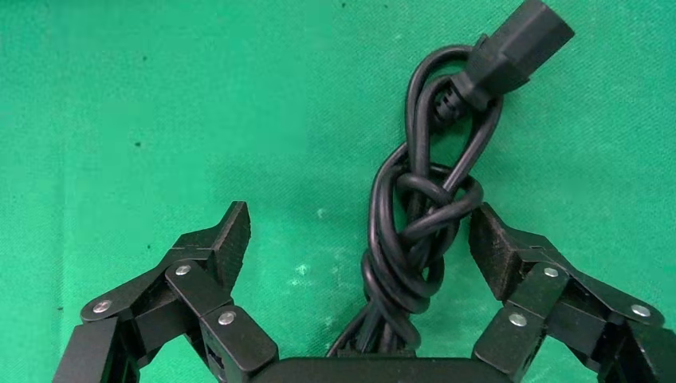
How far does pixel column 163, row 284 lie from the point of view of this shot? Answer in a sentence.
Its depth is about 10.9 cm.
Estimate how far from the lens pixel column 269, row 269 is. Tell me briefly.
About 17.7 cm.
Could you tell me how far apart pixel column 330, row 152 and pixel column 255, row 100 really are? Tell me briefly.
About 4.4 cm apart.
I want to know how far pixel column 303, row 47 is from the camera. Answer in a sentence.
Its depth is about 15.8 cm.
